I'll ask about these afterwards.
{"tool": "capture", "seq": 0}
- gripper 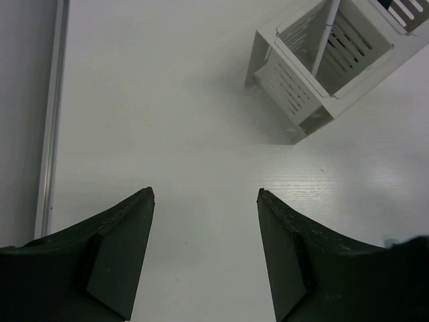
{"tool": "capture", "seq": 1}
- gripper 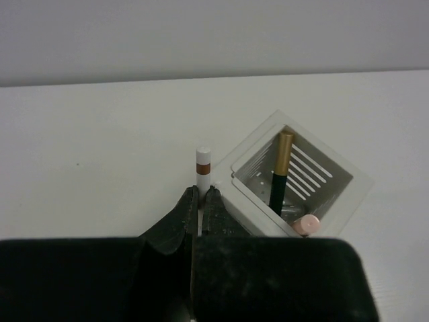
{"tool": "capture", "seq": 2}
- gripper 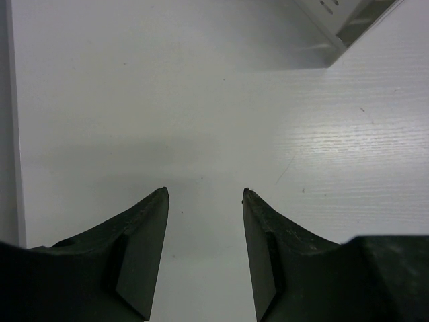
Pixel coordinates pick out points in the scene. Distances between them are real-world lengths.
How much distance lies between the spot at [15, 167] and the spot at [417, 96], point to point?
Looks like 41 cm.

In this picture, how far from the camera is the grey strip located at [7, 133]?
It's 29 cm away.

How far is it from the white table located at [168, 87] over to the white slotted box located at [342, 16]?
Looks like 16 cm.

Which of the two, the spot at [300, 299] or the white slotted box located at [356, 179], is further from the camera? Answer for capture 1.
I think the white slotted box located at [356, 179].

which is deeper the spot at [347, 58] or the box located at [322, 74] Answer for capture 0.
I'd go with the box located at [322, 74].

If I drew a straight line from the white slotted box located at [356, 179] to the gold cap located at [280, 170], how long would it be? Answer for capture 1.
I get 6 cm.

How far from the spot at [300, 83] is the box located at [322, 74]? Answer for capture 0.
About 13 cm, straight-line.

